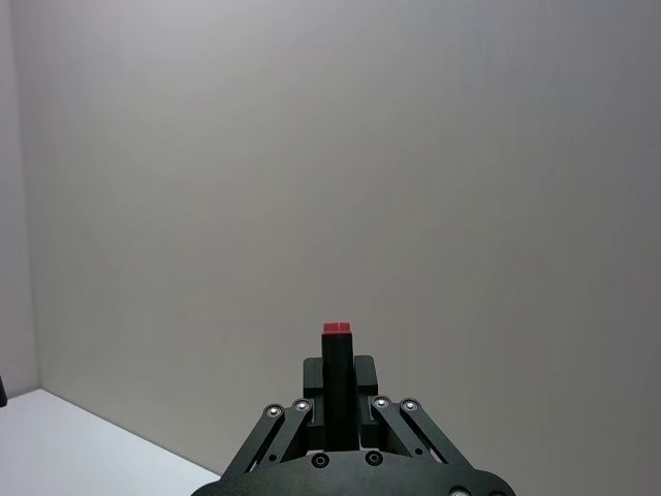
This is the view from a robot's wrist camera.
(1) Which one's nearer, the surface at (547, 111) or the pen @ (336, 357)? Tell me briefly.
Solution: Looks like the pen @ (336, 357).
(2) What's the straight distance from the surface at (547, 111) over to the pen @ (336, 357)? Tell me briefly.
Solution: Roughly 27.7 cm in a straight line.
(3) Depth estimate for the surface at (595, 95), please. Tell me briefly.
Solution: Around 30.5 cm.
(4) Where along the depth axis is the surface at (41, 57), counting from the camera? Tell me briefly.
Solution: Roughly 57.7 cm from the viewpoint.
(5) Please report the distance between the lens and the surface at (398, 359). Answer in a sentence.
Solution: It's about 41.0 cm away.
